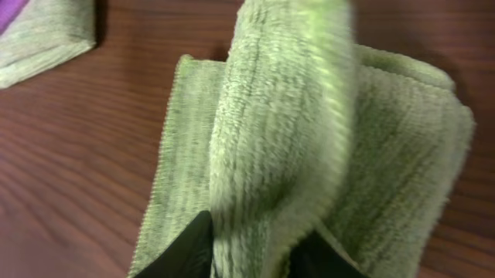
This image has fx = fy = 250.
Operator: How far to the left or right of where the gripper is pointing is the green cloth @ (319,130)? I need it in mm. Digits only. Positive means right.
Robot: 27
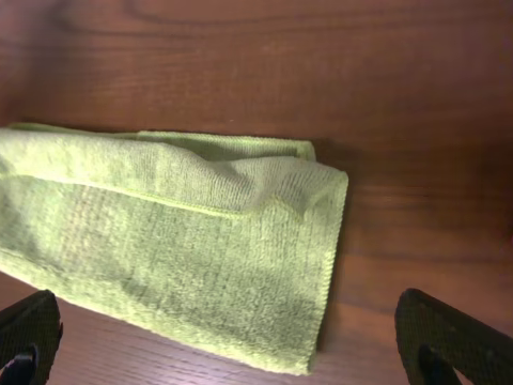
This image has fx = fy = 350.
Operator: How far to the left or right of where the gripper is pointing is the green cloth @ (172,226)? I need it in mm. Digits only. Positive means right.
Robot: -35
